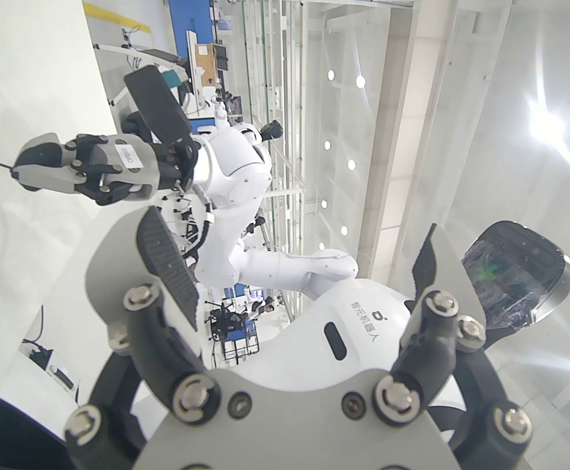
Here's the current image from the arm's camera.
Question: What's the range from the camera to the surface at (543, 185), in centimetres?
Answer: 296.9 cm

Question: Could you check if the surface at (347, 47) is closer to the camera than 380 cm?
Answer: no

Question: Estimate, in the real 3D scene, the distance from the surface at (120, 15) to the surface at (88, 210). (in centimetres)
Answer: 344.5 cm

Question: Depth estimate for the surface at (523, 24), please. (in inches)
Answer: 106.2 in

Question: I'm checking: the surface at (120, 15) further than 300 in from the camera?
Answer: no

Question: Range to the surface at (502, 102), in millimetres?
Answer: 3211 mm

